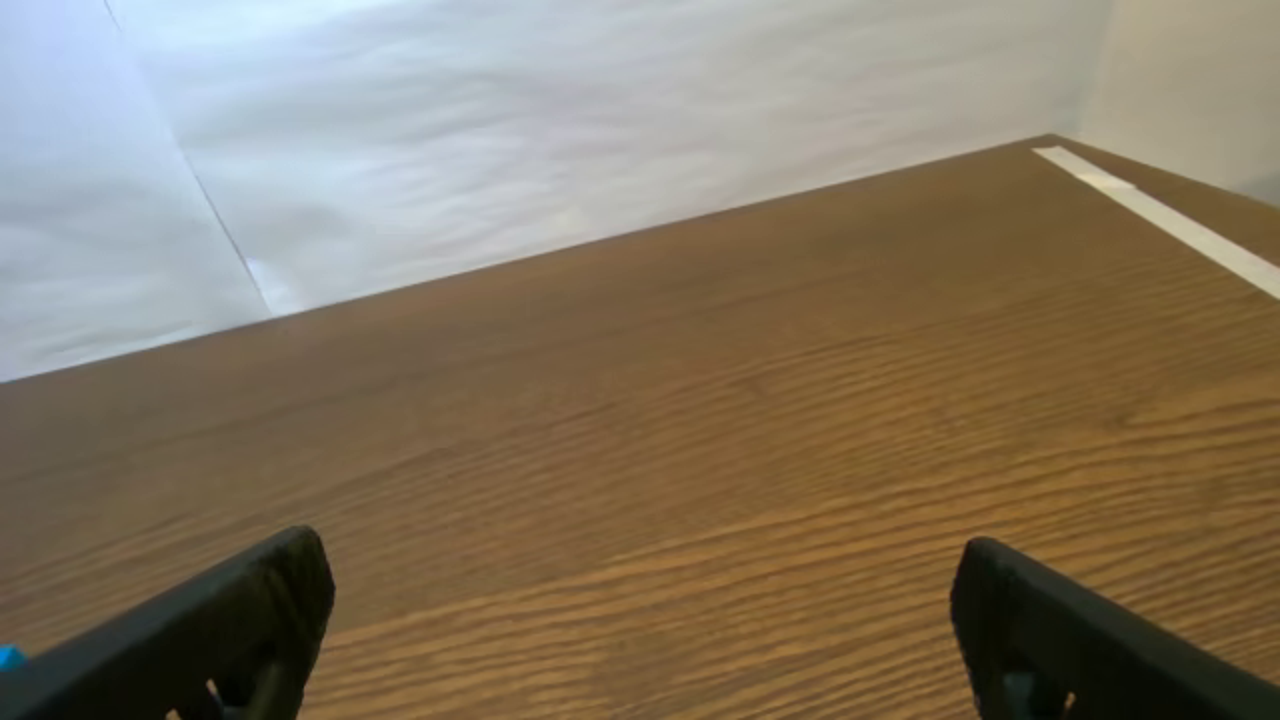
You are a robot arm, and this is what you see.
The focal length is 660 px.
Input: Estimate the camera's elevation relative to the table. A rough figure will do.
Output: It's 252 mm up.
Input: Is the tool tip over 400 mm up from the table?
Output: No.
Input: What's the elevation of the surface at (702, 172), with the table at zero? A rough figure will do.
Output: It's 39 mm up.
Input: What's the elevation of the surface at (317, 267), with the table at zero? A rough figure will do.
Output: Its height is 34 mm.
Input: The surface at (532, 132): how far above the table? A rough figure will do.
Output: Its height is 107 mm.
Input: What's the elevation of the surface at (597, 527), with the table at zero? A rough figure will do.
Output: It's 0 mm up.
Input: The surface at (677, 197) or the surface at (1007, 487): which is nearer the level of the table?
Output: The surface at (1007, 487) is lower.
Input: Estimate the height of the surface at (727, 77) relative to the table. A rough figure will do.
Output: It's 117 mm up.
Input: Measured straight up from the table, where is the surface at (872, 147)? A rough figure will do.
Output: Its height is 25 mm.
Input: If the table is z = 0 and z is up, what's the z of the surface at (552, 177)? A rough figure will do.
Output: Its height is 65 mm.
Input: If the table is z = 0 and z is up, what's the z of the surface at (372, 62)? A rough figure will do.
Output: It's 185 mm up.
